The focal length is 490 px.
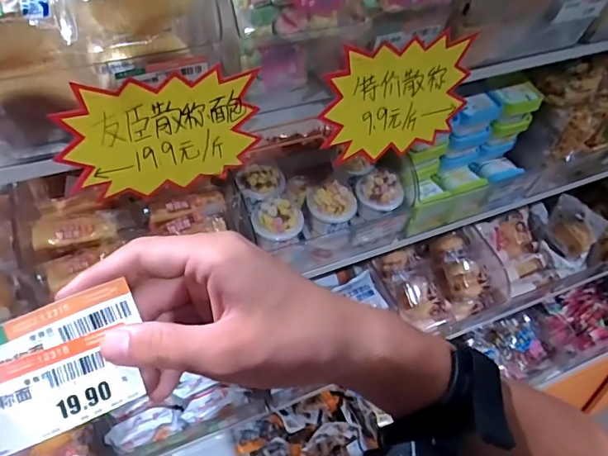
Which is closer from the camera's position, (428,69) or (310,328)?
(310,328)

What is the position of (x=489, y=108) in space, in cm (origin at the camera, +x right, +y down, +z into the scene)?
(26.5, -17.1, 70.0)

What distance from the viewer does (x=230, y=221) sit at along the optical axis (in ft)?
2.007

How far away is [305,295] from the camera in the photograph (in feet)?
0.759

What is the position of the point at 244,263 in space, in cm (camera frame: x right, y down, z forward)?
(-2.7, 1.6, 22.4)

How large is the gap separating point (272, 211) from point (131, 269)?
407 millimetres

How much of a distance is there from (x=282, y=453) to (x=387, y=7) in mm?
790

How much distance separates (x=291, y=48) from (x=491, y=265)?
67.7 cm

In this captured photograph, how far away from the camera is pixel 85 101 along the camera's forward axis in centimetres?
41.6

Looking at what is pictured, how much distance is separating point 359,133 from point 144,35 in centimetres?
24.8

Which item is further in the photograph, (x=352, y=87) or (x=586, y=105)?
(x=586, y=105)

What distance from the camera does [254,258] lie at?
0.751 feet

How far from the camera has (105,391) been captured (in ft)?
0.755

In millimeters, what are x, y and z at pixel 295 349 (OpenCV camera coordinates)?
(-4, 54, 216)

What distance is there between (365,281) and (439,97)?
1.324 ft

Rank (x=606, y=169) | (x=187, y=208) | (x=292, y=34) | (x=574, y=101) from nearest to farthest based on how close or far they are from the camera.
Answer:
(x=292, y=34)
(x=187, y=208)
(x=574, y=101)
(x=606, y=169)

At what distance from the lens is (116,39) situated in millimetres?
417

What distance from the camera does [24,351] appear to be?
0.215 metres

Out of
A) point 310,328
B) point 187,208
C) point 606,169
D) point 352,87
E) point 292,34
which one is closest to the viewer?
point 310,328

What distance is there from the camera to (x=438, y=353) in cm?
25.5

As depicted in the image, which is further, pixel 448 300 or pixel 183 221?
pixel 448 300

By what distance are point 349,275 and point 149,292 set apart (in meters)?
0.745

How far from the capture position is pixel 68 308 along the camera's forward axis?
0.226m
